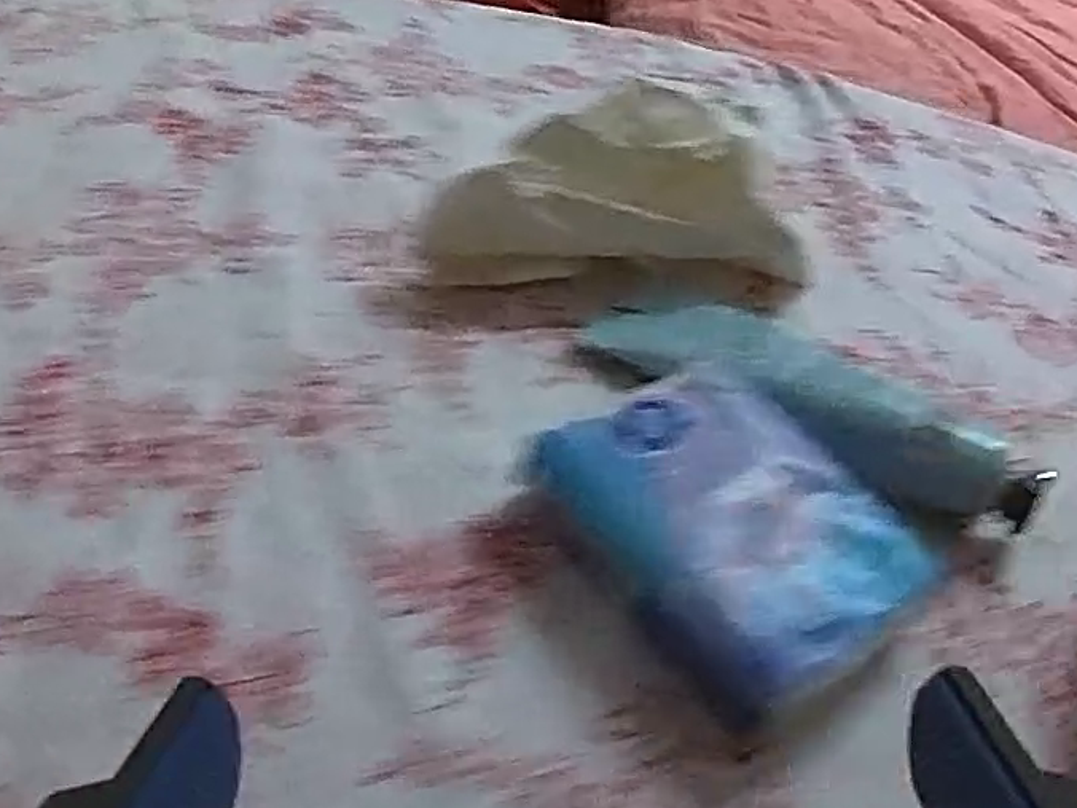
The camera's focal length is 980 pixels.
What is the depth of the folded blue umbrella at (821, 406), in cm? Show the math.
True size ≈ 11.1 cm
Endpoints: (622, 311), (1030, 507)
Size in pixels = √((1030 − 622)² + (507 − 311)²) = 453 px
Distance from the camera = focal length × true size / size in pixels = 980 × 11.1 / 453 = 24.0 cm
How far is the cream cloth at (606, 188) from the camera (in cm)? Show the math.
True size ≈ 8.3 cm
Endpoints: (452, 180), (775, 197)
Size in pixels = √((775 − 452)² + (197 − 180)²) = 323 px
Distance from the camera = focal length × true size / size in pixels = 980 × 8.3 / 323 = 25.2 cm
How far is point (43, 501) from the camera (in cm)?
18.0
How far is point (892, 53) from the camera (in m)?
1.17
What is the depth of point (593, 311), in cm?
25.2
